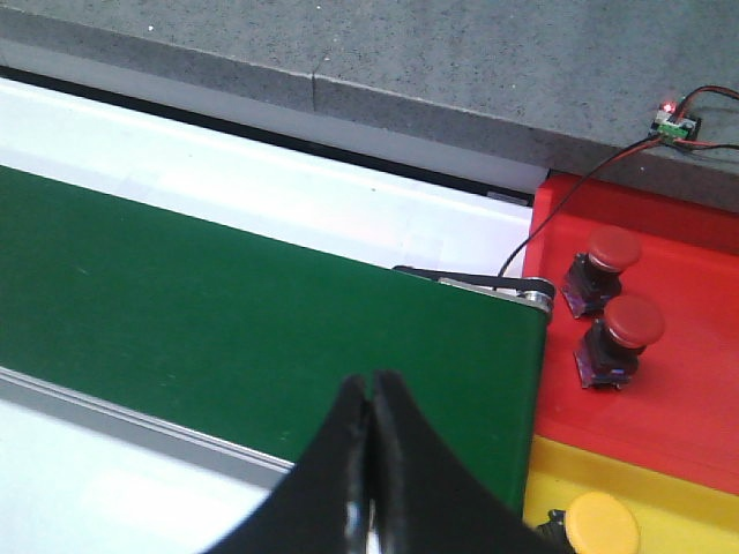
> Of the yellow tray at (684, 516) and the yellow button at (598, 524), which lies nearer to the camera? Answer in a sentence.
Between the yellow tray at (684, 516) and the yellow button at (598, 524), the lens is nearest to the yellow button.
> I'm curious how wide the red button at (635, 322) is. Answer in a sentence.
Width-wise, the red button at (635, 322) comes in at 0.036 meters.
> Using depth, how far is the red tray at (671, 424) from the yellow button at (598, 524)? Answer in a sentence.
A string stretched from the red tray at (671, 424) to the yellow button at (598, 524) would measure 0.152 meters.
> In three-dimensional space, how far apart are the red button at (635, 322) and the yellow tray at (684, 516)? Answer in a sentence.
A straight line from the red button at (635, 322) to the yellow tray at (684, 516) would be 0.128 meters long.
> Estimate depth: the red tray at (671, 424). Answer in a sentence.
From where the picture was taken, the red tray at (671, 424) is about 0.410 meters away.
